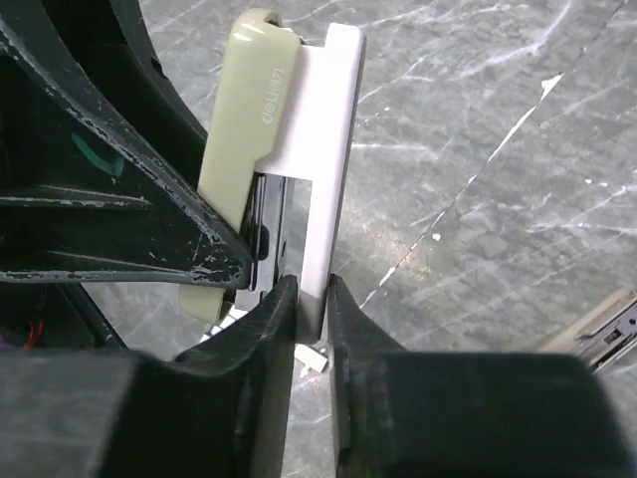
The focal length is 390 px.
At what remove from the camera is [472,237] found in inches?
12.13

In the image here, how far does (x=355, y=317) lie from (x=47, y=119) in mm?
100

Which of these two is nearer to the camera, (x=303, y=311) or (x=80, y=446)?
(x=80, y=446)

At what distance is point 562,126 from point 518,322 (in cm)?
16.2

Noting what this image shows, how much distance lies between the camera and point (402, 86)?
359 mm

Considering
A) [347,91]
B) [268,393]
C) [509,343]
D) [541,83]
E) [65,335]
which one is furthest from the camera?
[65,335]

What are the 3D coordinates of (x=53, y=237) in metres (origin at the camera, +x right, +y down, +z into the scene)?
(-0.084, 0.000, 0.120)

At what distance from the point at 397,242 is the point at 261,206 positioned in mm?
209

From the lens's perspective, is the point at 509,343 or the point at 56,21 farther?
the point at 509,343

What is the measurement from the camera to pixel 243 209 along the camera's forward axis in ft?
0.40

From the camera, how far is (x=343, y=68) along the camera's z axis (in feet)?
0.36

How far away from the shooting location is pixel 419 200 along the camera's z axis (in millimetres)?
326

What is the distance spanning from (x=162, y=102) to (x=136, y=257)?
0.06 m

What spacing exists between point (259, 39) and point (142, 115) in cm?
6.3

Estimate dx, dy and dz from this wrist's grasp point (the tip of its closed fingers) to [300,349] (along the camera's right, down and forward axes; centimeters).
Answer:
(-1.5, 7.2, 16.7)

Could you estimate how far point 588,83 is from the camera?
0.32m

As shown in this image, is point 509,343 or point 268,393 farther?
point 509,343

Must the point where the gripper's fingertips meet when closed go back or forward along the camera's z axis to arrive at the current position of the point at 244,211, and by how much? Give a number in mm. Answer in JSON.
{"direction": "back", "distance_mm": 26}

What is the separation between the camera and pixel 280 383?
0.10 meters

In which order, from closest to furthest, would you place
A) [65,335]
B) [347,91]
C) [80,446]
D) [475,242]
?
[80,446] < [347,91] < [475,242] < [65,335]

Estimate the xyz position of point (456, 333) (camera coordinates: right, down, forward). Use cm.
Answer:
(9.8, 7.2, 29.2)

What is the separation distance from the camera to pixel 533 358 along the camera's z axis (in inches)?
1.32

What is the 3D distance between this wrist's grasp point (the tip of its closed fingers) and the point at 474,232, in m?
0.20

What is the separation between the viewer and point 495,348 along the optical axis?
283 mm

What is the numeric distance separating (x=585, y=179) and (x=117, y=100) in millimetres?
317

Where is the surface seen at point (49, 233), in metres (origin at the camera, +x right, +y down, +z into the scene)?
(-0.085, -0.001, 0.119)

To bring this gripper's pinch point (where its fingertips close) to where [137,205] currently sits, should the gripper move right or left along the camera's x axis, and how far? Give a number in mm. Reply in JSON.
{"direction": "left", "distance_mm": 49}
